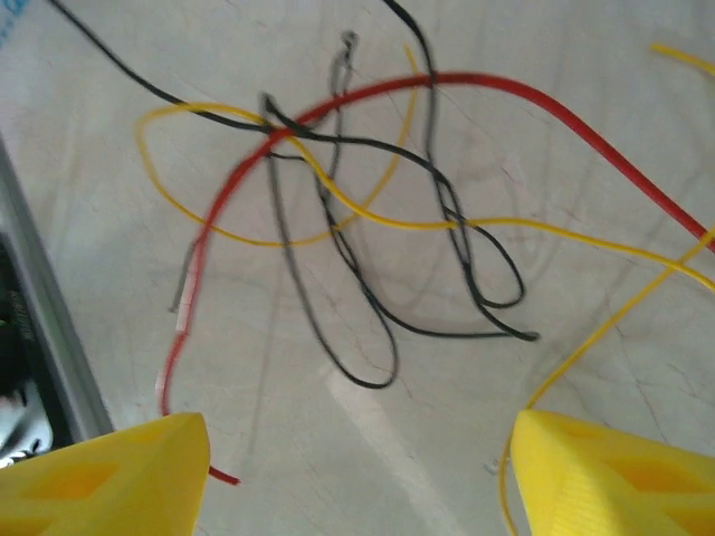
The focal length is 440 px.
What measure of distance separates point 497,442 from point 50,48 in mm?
434

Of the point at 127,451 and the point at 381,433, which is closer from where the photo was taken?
the point at 127,451

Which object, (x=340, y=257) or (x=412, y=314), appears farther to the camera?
(x=340, y=257)

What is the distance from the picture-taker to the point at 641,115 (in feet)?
0.482

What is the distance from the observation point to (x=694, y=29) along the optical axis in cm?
14.4

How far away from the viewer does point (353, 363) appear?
0.599ft

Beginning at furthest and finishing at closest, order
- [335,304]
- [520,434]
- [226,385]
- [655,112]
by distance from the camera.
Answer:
1. [226,385]
2. [335,304]
3. [655,112]
4. [520,434]

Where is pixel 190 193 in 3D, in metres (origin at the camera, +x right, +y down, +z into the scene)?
(-0.091, -0.043, 0.247)

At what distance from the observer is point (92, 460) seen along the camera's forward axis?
0.072 m

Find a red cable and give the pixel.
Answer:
[340, 102]

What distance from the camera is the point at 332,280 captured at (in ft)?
0.636

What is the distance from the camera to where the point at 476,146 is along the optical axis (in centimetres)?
17.3

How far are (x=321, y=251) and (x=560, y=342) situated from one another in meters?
0.104

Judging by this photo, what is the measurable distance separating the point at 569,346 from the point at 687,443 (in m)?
0.041

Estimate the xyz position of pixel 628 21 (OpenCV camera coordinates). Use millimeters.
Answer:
(97, -88, 153)

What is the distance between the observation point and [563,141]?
6.20 inches

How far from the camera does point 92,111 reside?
0.311 m

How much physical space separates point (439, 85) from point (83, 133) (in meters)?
0.264
